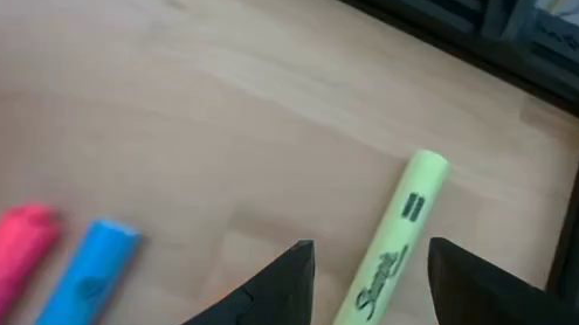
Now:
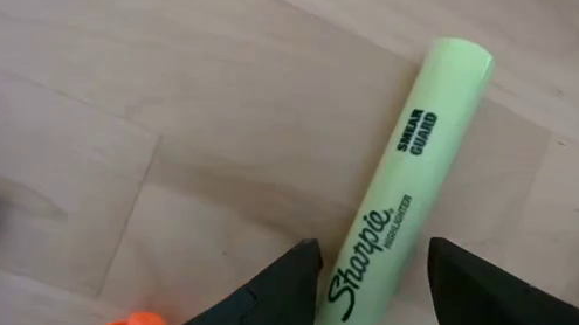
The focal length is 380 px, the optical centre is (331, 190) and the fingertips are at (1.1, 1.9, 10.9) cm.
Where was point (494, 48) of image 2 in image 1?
[446, 149]
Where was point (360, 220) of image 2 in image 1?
[374, 257]
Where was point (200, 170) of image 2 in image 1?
[264, 222]
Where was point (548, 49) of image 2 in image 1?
[478, 146]
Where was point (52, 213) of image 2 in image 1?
[175, 245]
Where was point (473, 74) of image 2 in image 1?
[438, 172]
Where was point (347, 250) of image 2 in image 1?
[366, 276]
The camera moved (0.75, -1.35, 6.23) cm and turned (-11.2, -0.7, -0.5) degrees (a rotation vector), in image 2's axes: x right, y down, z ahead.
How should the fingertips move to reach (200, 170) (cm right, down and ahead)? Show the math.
In image 1: (264, 222)
Lens distortion: small
With the camera's turn undone = (264, 222) rotated by (11.2, 0.7, 0.5) degrees = (269, 147)
Disparity in x = 269 - 200 = 69 px
Pixels from centre = 269 - 331 = -62 px
Depth = (focal length × move right - pixels from centre × move ahead) / disparity = (380 × 0.75 - (-62) × 6.23) / 69 = (285 - (-386.26)) / 69 = 671.26 / 69 = 9.7 cm
Right of the camera = (x - centre x) × depth / focal length = (200 - 331) × 9.7 / 380 = -3.3 cm
Down from the camera = (y - centre y) × depth / focal length = (170 - 190) × 9.7 / 380 = -0.5 cm
Offset = (right, down, depth) - fingertips = (-3.3, -0.5, 9.7) - (1.1, 1.9, 10.9) = (-4.4, -2.4, -1.2) cm
Between the fingers? no
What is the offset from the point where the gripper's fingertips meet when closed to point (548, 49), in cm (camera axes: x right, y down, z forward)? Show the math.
In image 1: (478, 146)
Lens distortion: small
With the camera's turn undone = (478, 146) rotated by (11.2, 0.7, 0.5) degrees = (491, 69)
Disparity in x = 491 - 548 = -57 px
Pixels from centre = 491 - 331 = 160 px
Depth = (focal length × move right - pixels from centre × move ahead) / disparity = (380 × 0.75 - 160 × 6.23) / (-57) = (285 - 996.8) / (-57) = -711.8 / (-57) = 12.5 cm
Right of the camera = (x - centre x) × depth / focal length = (548 - 331) × 12.5 / 380 = 7.1 cm
Down from the camera = (y - centre y) × depth / focal length = (49 - 190) × 12.5 / 380 = -4.6 cm
Offset = (right, down, depth) - fingertips = (7.1, -4.6, 12.5) - (1.1, 1.9, 10.9) = (6.0, -6.5, 1.6) cm
Between the fingers? no
